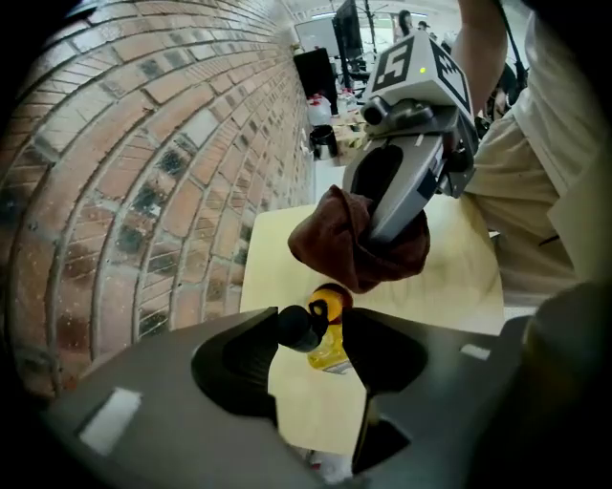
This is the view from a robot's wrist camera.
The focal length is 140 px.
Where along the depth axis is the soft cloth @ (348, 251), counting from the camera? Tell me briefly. Its depth is about 0.098 m.
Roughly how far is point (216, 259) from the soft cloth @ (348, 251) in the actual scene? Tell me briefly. They're about 0.290 m apart.
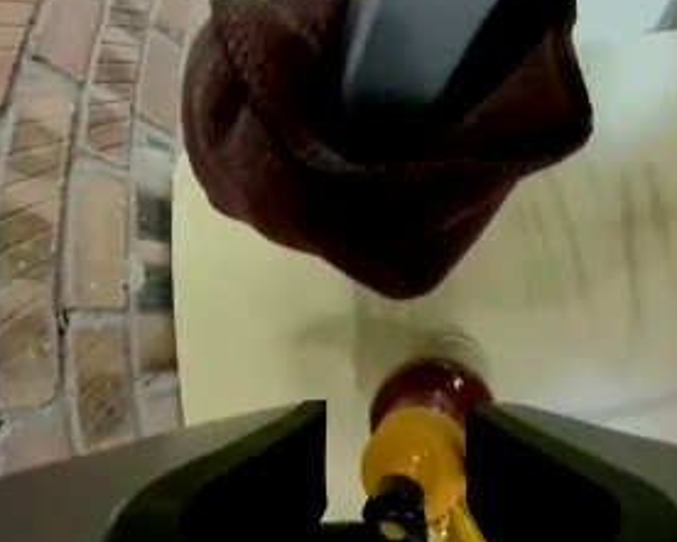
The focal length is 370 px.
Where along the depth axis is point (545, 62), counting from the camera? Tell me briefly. Its depth is about 0.082 m.
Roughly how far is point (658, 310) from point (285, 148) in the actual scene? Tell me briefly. They're about 0.261 m apart.
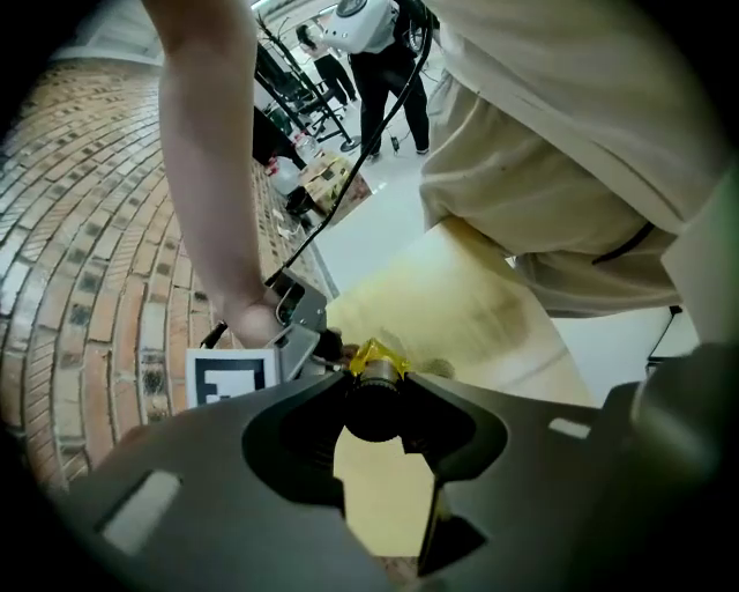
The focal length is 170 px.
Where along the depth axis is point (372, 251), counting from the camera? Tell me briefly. Its depth is about 1.241 m.
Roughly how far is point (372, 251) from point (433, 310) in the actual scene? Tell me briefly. They're about 1.032 m apart.
